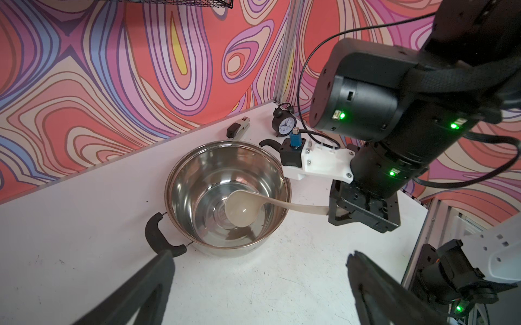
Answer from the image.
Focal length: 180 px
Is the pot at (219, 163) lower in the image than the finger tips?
No.
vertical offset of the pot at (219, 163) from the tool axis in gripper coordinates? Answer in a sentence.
It's 0.138 m down in the gripper's frame.
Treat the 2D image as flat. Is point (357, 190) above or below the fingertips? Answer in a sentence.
Point (357, 190) appears above the fingertips in the 2D image.
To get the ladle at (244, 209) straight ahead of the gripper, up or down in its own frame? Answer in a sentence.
It's down.
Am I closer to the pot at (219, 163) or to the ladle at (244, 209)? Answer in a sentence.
The ladle is closer.
